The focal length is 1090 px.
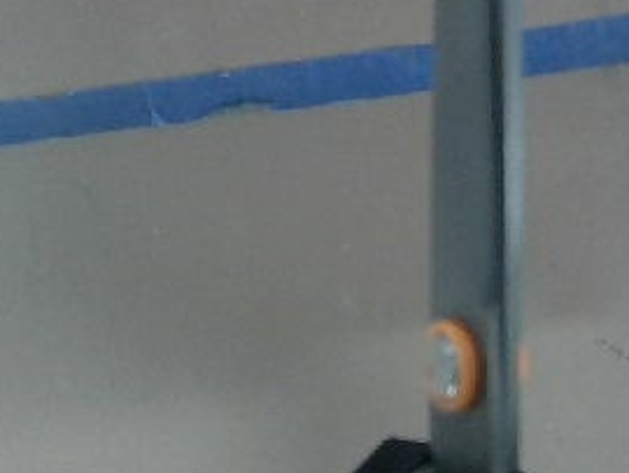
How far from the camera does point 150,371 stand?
24.9 centimetres

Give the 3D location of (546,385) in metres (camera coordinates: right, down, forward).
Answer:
(0.051, 0.033, 0.238)

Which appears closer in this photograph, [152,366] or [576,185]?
[576,185]

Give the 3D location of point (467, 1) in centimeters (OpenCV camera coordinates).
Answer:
(1.9, -2.9, 13.4)

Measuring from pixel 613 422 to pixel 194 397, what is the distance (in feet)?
0.31

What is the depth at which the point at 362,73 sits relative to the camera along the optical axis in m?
0.23

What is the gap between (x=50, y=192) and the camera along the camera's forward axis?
0.24m

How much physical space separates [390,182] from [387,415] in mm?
53

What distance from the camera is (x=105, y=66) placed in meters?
0.24

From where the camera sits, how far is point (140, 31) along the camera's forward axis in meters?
0.23

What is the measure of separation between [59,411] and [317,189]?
8.0 cm

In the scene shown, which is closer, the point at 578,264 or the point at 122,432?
the point at 578,264

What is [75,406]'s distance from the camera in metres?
0.25

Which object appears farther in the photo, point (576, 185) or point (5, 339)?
point (5, 339)

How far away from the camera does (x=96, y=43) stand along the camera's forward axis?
0.24m

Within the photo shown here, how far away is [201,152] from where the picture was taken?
0.779ft

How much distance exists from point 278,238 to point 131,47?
2.04 inches

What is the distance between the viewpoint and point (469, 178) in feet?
0.44

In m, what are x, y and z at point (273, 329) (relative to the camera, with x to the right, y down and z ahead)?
(-0.009, 0.021, 0.244)

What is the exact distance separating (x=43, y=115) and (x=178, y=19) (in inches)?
1.45
